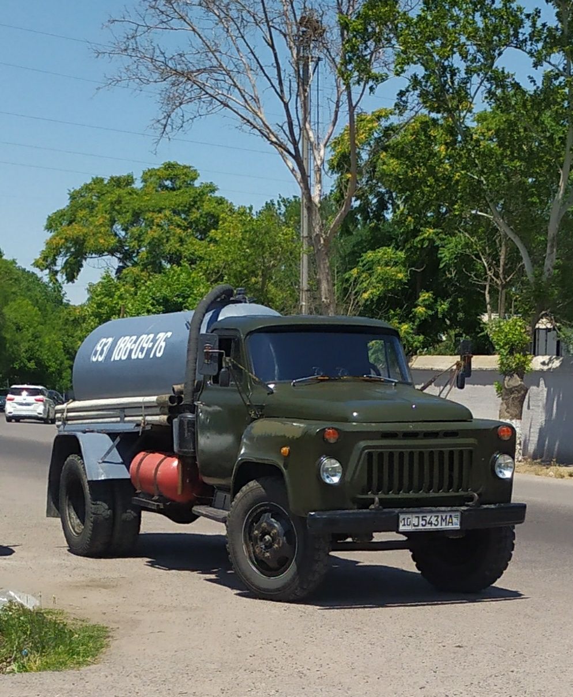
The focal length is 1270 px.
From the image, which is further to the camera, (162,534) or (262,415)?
(162,534)

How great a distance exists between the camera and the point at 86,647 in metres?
7.73

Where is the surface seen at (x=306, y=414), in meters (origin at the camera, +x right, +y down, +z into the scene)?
(0.15, 0.50, 9.59)

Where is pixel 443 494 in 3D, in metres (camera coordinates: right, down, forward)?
(1.17, 1.10, 9.49)

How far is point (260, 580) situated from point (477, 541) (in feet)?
6.12

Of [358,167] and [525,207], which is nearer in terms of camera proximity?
[525,207]

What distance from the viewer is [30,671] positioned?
7160 mm

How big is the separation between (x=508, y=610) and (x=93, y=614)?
3028 millimetres

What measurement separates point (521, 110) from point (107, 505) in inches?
646

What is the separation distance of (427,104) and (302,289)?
729 cm

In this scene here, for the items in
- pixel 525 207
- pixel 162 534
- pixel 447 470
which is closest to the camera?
pixel 447 470

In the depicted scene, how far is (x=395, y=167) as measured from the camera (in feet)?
92.8

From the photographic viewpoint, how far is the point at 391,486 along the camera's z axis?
9.33 meters

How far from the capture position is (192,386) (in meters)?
11.3

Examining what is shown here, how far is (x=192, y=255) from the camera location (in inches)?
2547

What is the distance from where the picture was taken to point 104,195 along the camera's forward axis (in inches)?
2778

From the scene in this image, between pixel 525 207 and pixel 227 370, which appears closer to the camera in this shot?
pixel 227 370

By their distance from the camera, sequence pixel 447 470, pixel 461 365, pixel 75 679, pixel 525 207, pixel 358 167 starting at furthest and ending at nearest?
pixel 358 167 > pixel 525 207 > pixel 461 365 > pixel 447 470 > pixel 75 679

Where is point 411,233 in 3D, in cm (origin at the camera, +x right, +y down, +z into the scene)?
(378, -346, 3822)

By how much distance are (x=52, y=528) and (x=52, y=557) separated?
2.66 m

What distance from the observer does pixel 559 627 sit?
8.62 metres

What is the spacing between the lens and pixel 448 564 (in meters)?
10.4

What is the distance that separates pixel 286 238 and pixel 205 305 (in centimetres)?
2661
